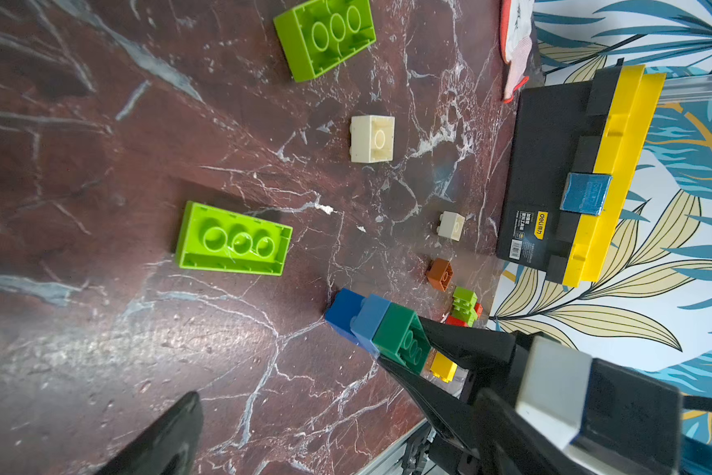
[request] Distance check: which is farther from the gripper's fingertips, the small cream brick located at <452, 226> or the dark green lego brick located at <400, 345>?
[reply] the small cream brick
[request] Given the orange brick located at <440, 274> and the flat lime green brick located at <234, 245>, which one is closer to the end-effector's fingertips?
[reply] the flat lime green brick
